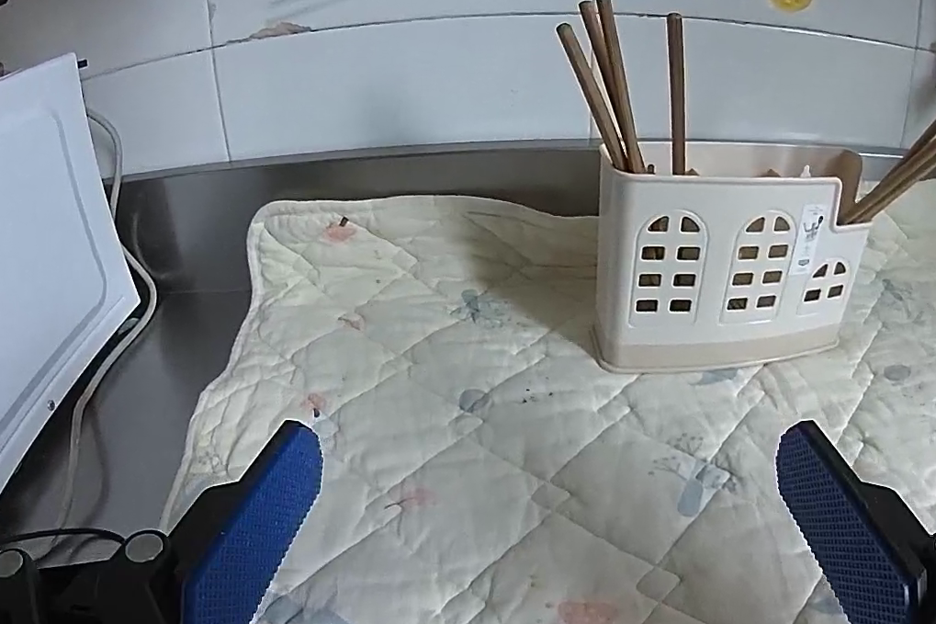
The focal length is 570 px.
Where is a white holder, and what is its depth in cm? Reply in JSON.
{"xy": [729, 266], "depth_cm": 34.5}
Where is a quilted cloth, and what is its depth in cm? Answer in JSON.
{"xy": [551, 622], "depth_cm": 22.0}
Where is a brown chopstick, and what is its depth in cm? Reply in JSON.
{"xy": [597, 104], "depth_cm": 28.8}
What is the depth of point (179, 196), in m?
0.450
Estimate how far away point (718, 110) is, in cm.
47.4
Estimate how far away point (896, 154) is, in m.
0.481
